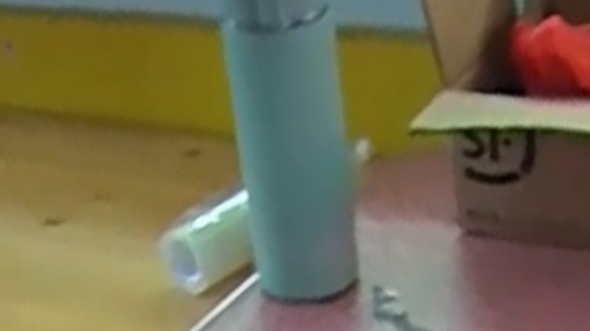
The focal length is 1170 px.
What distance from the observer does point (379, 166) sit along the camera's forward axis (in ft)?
2.96

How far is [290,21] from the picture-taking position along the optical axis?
648 millimetres

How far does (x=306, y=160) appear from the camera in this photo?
70.8 cm

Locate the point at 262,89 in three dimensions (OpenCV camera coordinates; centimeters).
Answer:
(-1.9, -4.4, 67.4)

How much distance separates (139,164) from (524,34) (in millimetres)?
408

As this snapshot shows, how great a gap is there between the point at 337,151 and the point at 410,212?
142 mm

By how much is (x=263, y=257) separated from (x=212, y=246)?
3.56 inches

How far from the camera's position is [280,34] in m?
0.65

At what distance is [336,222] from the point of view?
0.73 m

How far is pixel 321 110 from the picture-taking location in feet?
2.29

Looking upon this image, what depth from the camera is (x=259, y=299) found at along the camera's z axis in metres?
0.75

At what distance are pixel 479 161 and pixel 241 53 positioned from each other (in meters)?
0.18

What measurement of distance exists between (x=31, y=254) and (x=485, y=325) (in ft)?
1.34

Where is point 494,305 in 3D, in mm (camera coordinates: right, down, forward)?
(121, 85, 708)

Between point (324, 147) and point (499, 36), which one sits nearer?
point (324, 147)

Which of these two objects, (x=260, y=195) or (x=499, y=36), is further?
(x=499, y=36)

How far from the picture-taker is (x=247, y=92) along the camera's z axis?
676 mm

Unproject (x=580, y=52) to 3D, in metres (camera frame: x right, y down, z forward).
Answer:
(0.176, -0.070, 0.717)

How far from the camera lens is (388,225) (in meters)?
0.82

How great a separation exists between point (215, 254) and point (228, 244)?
1.2 cm
